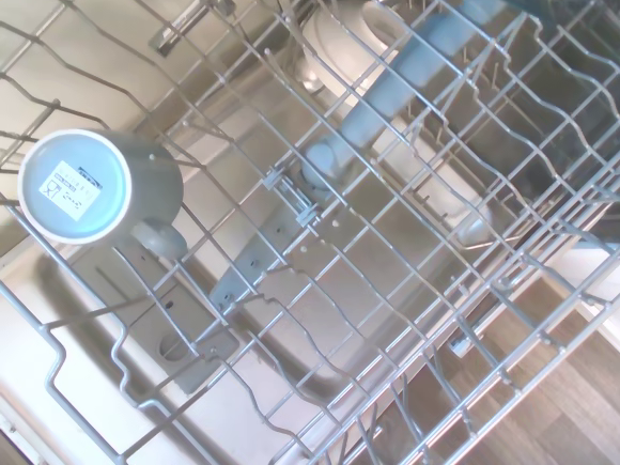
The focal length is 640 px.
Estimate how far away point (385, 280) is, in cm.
78.2
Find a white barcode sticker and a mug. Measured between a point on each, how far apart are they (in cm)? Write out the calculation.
White barcode sticker: at (72, 189), depth ~ 42.4 cm
Mug: at (93, 186), depth ~ 42.2 cm
Offset in the image plane ~ 1.5 cm
Depth offset = 42.4 - 42.2 = 0.2 cm
Total distance = sqrt(offset in the image plane**2 + depth offset**2) = sqrt(1.5**2 + 0.2**2) = 1.5 cm
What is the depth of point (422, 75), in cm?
47.8
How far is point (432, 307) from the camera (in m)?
0.789
